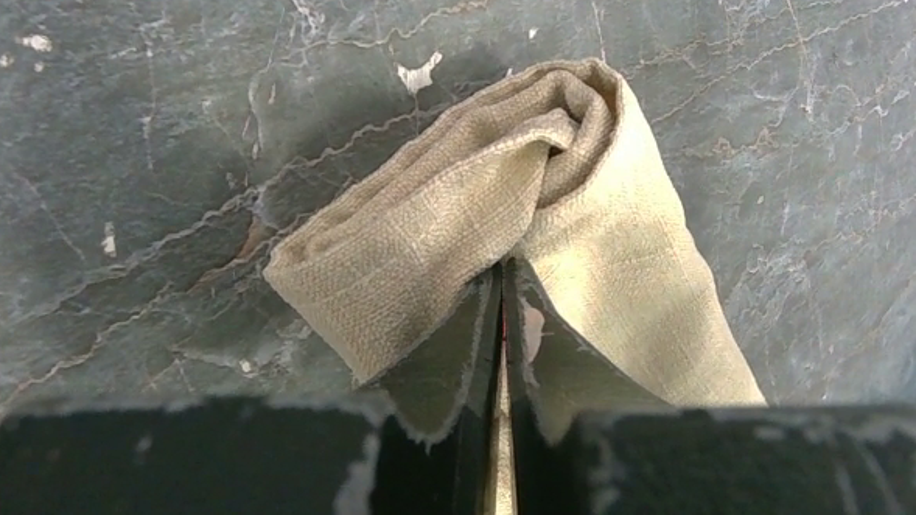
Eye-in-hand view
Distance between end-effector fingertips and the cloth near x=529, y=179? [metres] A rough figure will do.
The fingertips are 0.03m from the cloth near x=529, y=179.
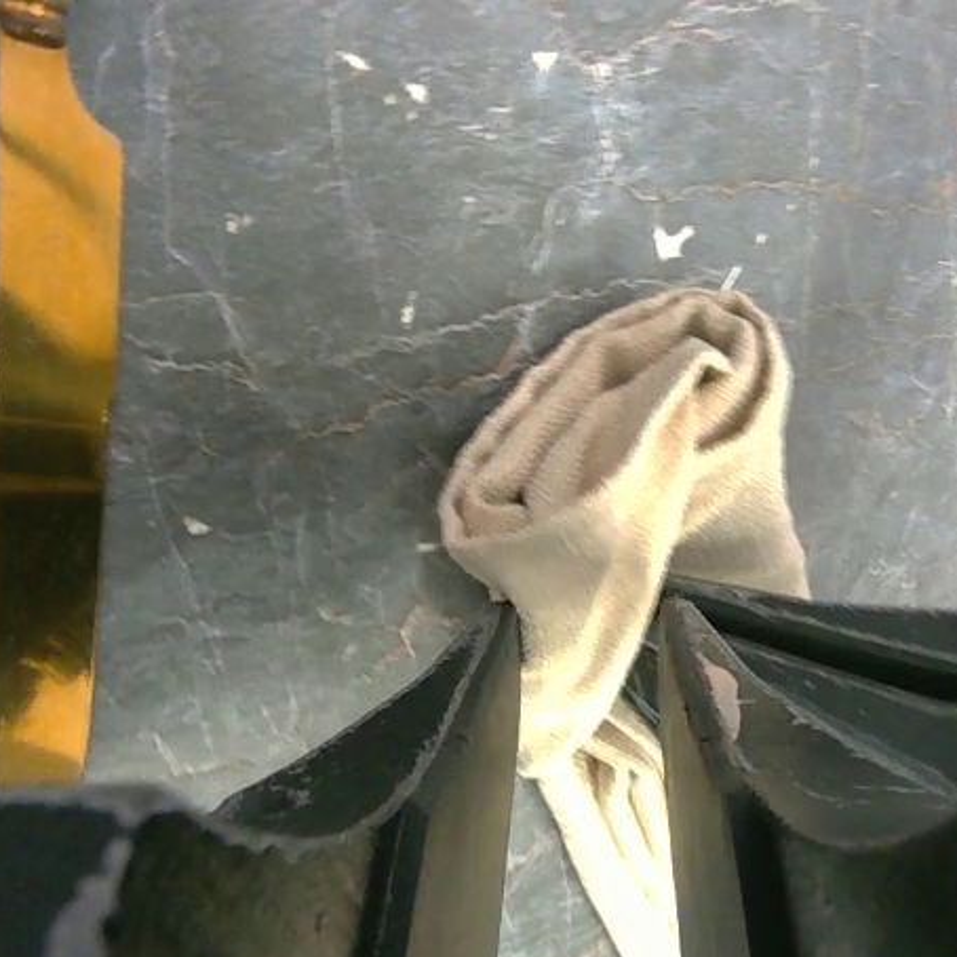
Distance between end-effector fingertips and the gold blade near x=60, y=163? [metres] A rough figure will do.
The fingertips are 0.10m from the gold blade near x=60, y=163.
